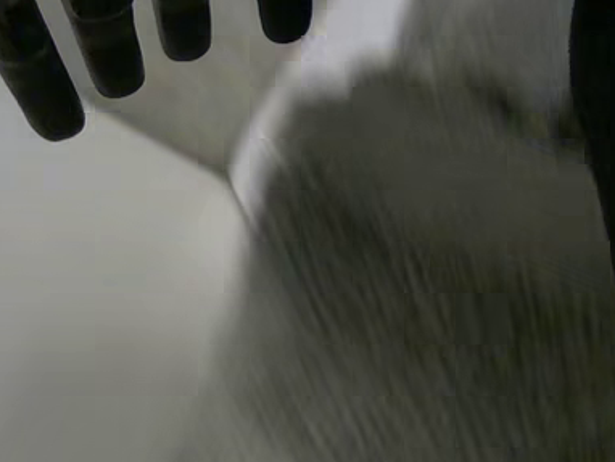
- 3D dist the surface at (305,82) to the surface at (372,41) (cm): 9.4
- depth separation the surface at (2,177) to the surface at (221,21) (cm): 15.1
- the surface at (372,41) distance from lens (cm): 43.8
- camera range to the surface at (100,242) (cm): 42.5
